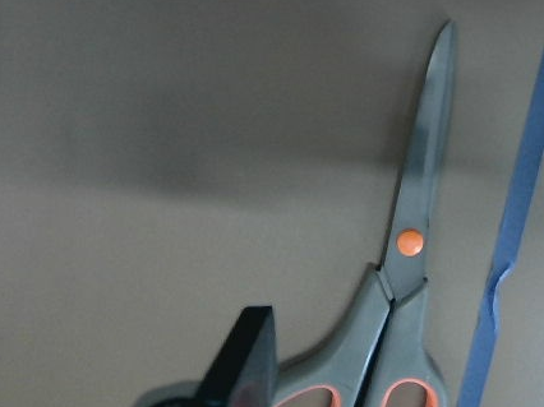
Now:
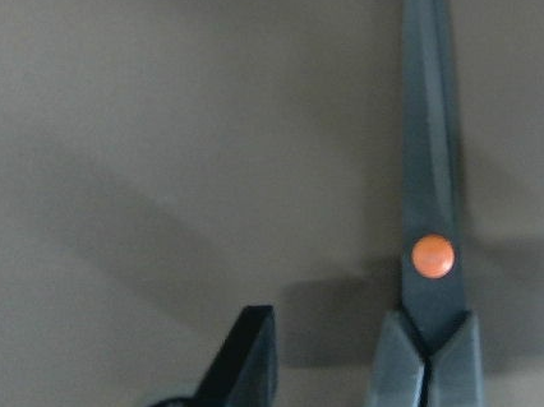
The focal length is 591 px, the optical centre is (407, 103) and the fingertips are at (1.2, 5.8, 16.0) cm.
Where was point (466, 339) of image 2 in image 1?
[419, 295]
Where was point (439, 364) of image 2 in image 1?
[399, 307]
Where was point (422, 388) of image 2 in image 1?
[384, 322]
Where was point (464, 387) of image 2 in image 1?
[412, 324]
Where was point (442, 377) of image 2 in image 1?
[399, 315]
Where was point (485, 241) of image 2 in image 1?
[445, 237]
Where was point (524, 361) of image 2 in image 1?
[452, 314]
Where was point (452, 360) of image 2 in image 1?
[408, 306]
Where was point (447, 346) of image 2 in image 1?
[407, 299]
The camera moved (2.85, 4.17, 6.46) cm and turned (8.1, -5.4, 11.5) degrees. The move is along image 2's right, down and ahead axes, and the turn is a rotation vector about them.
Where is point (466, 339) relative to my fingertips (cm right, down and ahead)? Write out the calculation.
Match in image 1: (419, 295)
Lens distortion: small
Without the rotation = (419, 295) rotated by (-8.1, 5.4, -11.5) degrees = (527, 382)
Disparity in x = 527 - 466 = 61 px
Pixels from centre = 527 - 407 = 120 px
Depth = (focal length · move right - pixels from centre · move ahead) / disparity = (591 · 2.85 - 120 · 6.46) / 61 = (1684.35 - 775.2) / 61 = 909.15 / 61 = 14.9 cm
Right of the camera = (x - centre x) · depth / focal length = (466 - 407) · 14.9 / 591 = 1.5 cm
Down from the camera = (y - centre y) · depth / focal length = (339 - 103) · 14.9 / 591 = 5.9 cm
From the fingertips = (right, down, depth) - fingertips = (1.5, 5.9, 14.9) - (1.2, 5.8, 16.0) = (0.3, 0.1, -1.1) cm
Between the fingers? yes
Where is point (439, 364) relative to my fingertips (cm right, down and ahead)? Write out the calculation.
Match in image 1: (399, 307)
Lens distortion: small
Without the rotation = (399, 307) rotated by (-8.1, 5.4, -11.5) degrees = (508, 399)
Disparity in x = 508 - 439 = 69 px
Pixels from centre = 508 - 407 = 101 px
Depth = (focal length · move right - pixels from centre · move ahead) / disparity = (591 · 2.85 - 101 · 6.46) / 69 = (1684.35 - 652.46) / 69 = 1031.89 / 69 = 15.0 cm
Right of the camera = (x - centre x) · depth / focal length = (439 - 407) · 15.0 / 591 = 0.8 cm
Down from the camera = (y - centre y) · depth / focal length = (364 - 103) · 15.0 / 591 = 6.6 cm
From the fingertips = (right, down, depth) - fingertips = (0.8, 6.6, 15.0) - (1.2, 5.8, 16.0) = (-0.4, 0.8, -1.0) cm
Between the fingers? yes
